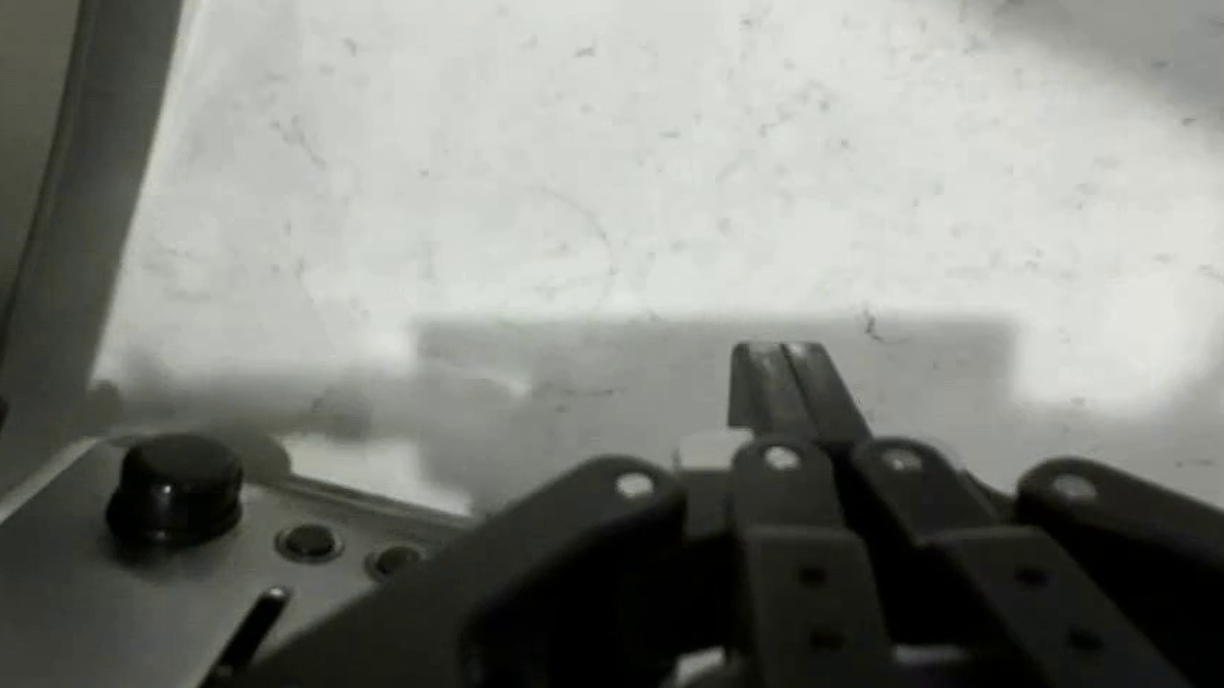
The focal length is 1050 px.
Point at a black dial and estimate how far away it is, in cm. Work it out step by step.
Pixel: (175, 486)
Opposite edges: (109, 498), (243, 486)
Span in pixels = √((243 − 109)² + (498 − 486)²) = 135 px
Real span ≈ 2.9 cm
Depth = focal length × real span / span in pixels = 1050 × 2.9 / 135 = 22.6 cm
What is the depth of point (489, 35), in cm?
25.4
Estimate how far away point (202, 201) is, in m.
0.277
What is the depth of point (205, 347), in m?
0.290
